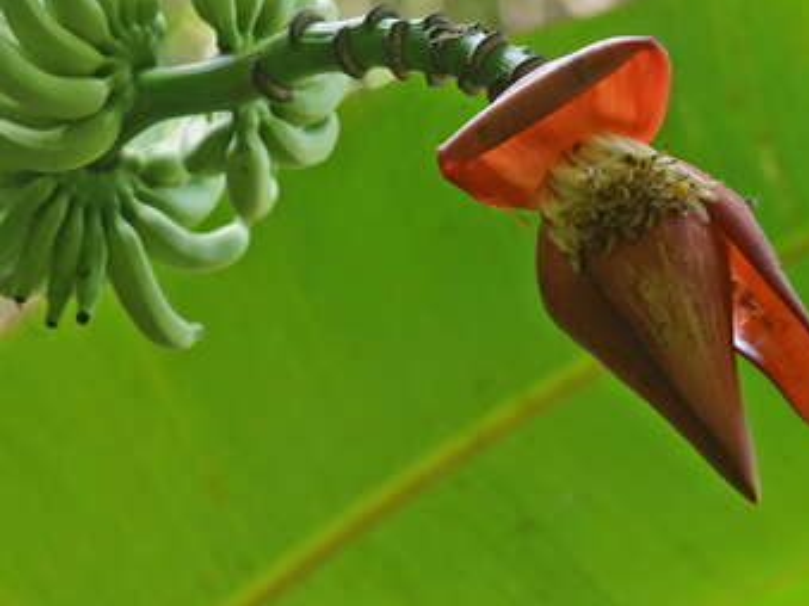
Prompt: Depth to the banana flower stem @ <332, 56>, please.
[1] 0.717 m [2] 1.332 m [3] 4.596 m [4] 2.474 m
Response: [2] 1.332 m

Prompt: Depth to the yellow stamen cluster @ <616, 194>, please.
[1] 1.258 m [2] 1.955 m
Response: [1] 1.258 m

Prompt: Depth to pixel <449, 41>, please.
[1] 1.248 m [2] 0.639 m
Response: [1] 1.248 m

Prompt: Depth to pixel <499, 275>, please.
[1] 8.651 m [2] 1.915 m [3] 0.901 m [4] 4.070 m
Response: [2] 1.915 m

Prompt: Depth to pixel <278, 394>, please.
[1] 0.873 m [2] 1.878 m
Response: [2] 1.878 m

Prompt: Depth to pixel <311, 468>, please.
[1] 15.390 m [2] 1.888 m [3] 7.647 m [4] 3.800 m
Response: [2] 1.888 m

